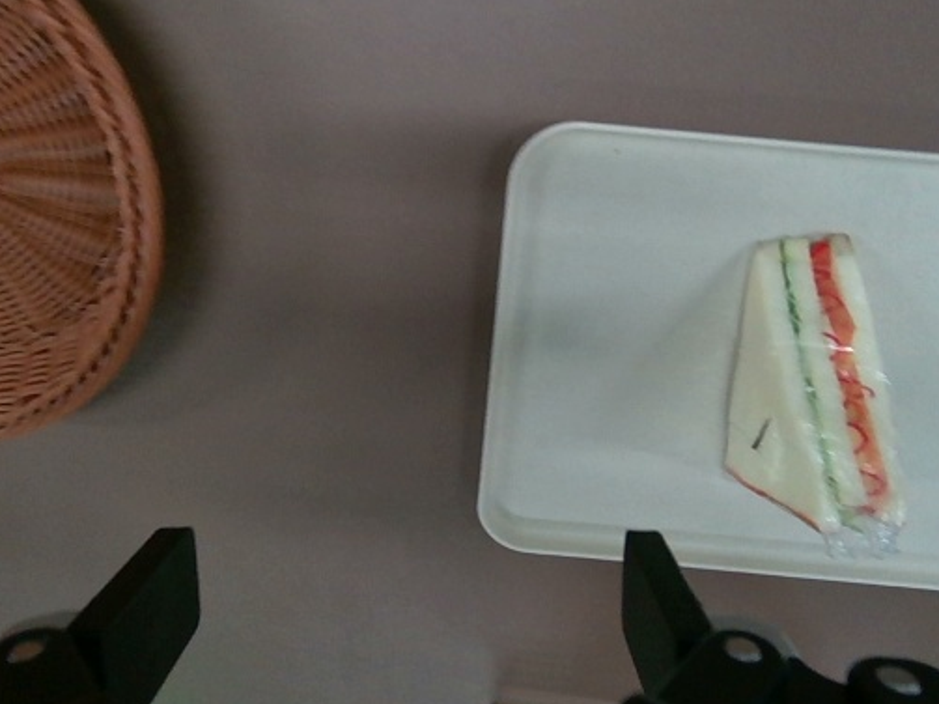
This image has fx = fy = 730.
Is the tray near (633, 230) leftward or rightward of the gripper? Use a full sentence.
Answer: Compared with the jaws, the tray near (633, 230) is off to the right.
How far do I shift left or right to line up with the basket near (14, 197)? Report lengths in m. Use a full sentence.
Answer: The lateral offset of the basket near (14, 197) from the gripper fingertips is 0.229 m to the left.
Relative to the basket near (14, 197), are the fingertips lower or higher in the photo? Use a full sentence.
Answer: In the photo, the fingertips appear lower than the basket near (14, 197).
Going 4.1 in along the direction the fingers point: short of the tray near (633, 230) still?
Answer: yep
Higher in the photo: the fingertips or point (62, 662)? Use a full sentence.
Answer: In the photo, the fingertips appear higher than point (62, 662).
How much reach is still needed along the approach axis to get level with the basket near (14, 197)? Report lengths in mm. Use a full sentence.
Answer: The forward offset of the basket near (14, 197) from the gripper's fingertips along the tool axis is 235 mm.
